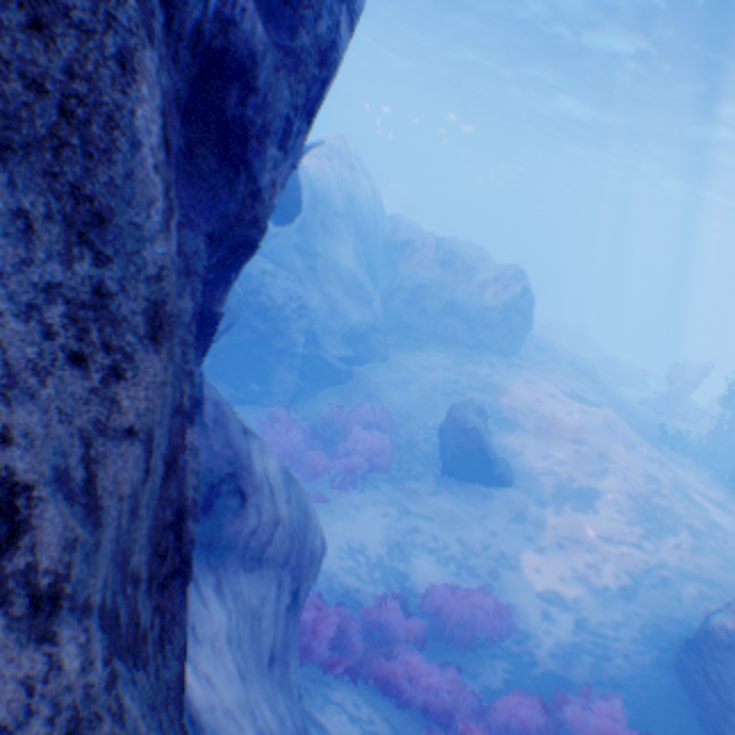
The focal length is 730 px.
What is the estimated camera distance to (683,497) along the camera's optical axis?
16.4 meters

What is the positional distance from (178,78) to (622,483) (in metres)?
15.6

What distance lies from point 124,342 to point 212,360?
1487cm

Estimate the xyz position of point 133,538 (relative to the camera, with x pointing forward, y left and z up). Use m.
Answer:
(1.92, 0.60, -0.44)

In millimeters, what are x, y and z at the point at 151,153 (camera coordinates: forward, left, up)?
(1905, 551, 549)

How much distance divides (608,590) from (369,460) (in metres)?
5.48

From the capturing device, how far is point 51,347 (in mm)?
1663

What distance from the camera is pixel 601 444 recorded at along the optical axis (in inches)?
689

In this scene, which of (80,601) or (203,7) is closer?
(80,601)

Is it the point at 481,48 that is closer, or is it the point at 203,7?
the point at 203,7

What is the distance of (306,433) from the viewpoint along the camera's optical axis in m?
16.6

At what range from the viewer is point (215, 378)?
1638 centimetres

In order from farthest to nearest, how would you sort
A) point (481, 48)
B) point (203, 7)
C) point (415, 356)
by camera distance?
point (481, 48)
point (415, 356)
point (203, 7)

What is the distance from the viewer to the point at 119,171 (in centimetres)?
184

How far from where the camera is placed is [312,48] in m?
4.04

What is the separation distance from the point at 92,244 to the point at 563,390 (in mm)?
19705

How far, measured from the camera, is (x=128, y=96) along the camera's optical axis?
1.81 meters

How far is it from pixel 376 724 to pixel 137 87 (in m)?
8.56

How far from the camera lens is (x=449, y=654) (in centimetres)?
1144

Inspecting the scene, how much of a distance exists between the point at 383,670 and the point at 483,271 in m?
15.2

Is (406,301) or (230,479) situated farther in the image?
(406,301)

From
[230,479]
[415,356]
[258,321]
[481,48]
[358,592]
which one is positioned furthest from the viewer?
[481,48]

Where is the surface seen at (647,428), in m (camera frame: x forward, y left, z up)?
(24.69, -9.71, -2.13)
